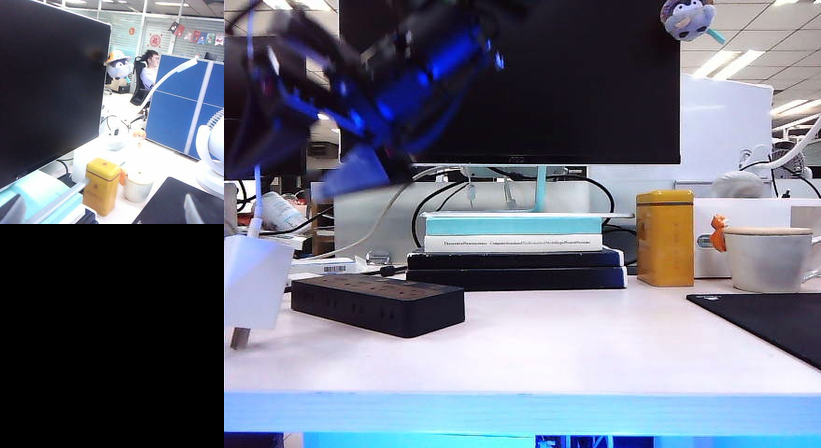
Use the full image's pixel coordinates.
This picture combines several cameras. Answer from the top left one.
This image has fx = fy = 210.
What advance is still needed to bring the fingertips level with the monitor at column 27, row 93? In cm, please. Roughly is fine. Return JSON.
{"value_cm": 27}
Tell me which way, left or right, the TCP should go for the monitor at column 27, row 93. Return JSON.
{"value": "left"}
